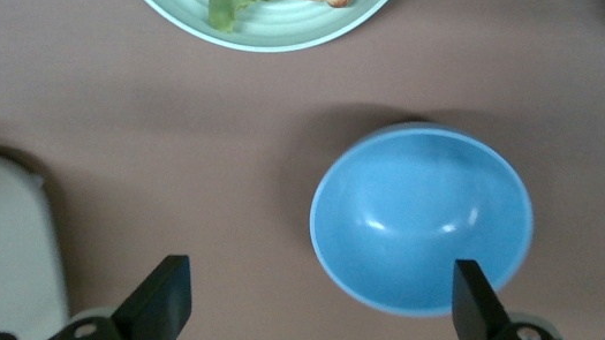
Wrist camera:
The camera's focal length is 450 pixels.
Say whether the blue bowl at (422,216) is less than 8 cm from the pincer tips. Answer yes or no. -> no
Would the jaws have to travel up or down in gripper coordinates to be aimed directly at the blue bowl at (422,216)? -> down
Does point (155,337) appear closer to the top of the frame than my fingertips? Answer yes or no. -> no
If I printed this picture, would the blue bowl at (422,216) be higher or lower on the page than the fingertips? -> higher
